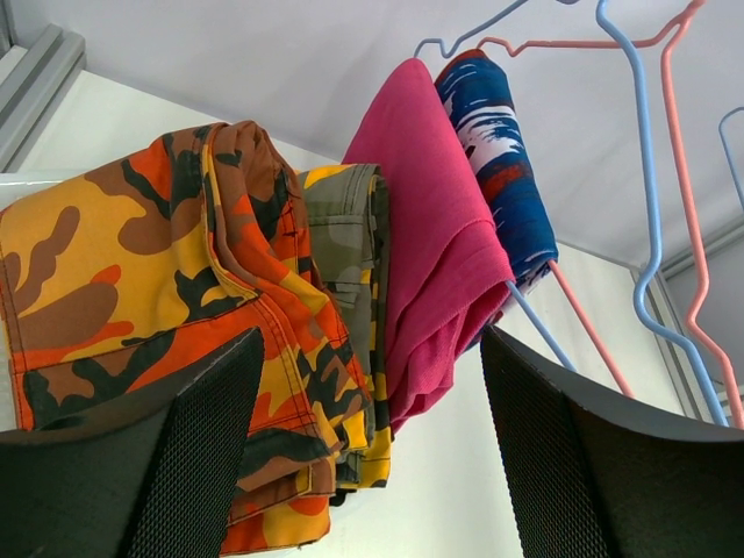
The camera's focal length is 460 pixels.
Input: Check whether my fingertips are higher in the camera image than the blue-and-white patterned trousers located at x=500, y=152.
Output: no
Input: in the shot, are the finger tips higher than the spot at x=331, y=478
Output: yes
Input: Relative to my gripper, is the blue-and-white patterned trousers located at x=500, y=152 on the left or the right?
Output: right
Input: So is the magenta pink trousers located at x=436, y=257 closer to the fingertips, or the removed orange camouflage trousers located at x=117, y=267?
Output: magenta pink trousers
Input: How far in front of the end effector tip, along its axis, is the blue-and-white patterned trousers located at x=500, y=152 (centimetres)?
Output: 22.0
